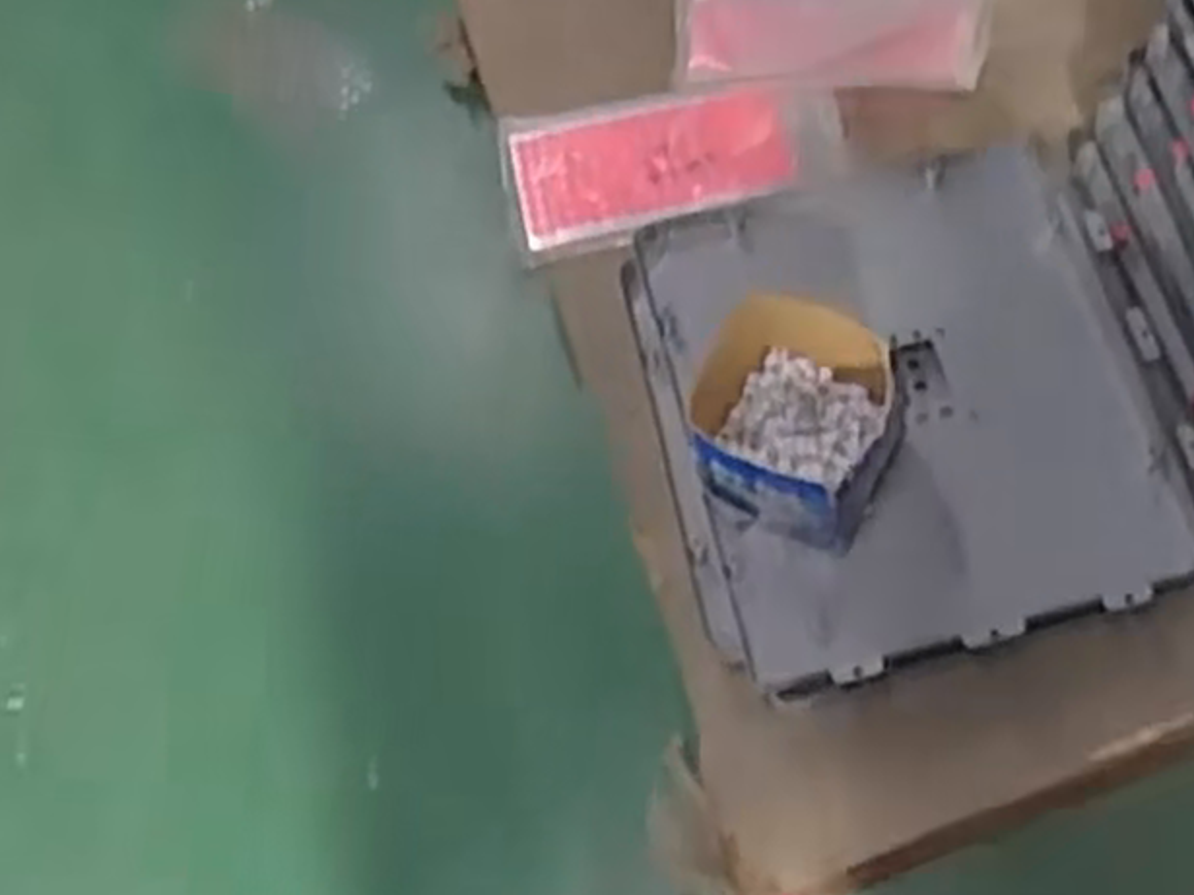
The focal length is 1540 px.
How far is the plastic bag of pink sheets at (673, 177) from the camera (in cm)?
150.4
